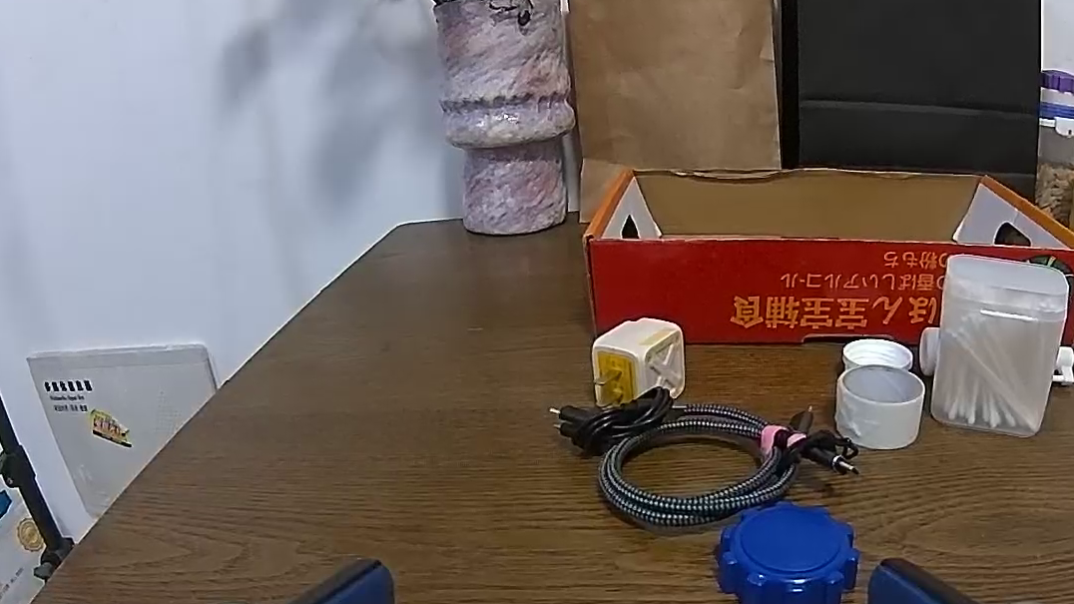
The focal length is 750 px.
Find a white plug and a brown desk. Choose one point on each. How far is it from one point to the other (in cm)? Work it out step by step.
White plug: at (638, 365), depth ≈ 37.7 cm
Brown desk: at (456, 433), depth ≈ 39.0 cm
Offset in the image plane ≈ 10.3 cm
Depth offset = 39.0 - 37.7 = 1.3 cm
Straight-line distance = √(offset in the image plane² + depth offset²) = √(10.3² + 1.3²) = 10.4 cm
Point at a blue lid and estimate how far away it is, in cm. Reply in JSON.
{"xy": [788, 562], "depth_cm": 26.1}
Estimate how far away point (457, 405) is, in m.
0.417
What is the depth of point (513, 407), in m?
0.414
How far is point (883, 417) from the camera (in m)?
0.347
